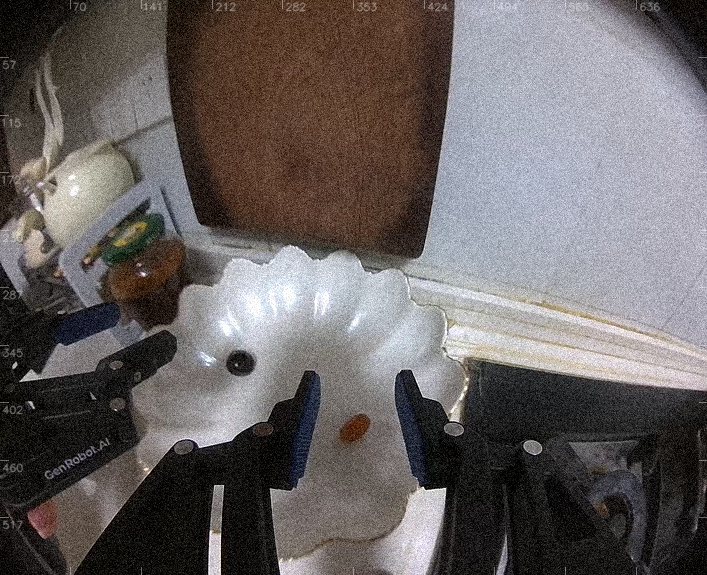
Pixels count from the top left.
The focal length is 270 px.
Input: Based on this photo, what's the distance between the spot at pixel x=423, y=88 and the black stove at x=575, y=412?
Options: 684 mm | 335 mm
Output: 335 mm
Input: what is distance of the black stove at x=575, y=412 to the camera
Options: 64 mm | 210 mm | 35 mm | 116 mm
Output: 210 mm
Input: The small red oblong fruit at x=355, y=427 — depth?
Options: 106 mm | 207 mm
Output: 207 mm
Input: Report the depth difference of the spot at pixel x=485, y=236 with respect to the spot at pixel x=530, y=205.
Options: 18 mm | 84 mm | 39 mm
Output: 39 mm
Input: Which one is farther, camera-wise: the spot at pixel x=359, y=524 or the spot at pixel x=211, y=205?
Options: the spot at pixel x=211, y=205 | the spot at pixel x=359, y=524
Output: the spot at pixel x=211, y=205
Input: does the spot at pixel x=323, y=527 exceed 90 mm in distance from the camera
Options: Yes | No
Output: Yes
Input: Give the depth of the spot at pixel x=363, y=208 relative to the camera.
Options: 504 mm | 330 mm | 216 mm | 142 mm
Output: 216 mm
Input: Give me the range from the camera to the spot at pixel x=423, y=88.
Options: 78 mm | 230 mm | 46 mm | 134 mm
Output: 134 mm
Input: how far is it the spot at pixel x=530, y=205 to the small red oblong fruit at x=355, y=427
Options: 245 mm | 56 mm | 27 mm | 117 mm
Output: 245 mm
